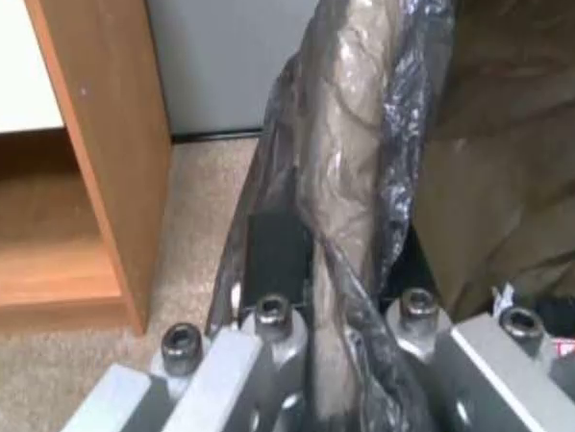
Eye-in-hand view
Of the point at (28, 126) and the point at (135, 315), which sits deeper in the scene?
The point at (135, 315).

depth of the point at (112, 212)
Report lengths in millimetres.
Roughly 560 millimetres.

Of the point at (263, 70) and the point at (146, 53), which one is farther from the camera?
The point at (263, 70).

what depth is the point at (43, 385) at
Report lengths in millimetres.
Roughly 636 millimetres.

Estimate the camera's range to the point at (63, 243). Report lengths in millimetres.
Roughly 681 millimetres.

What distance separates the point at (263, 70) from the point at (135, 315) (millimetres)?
Roughly 381 millimetres.

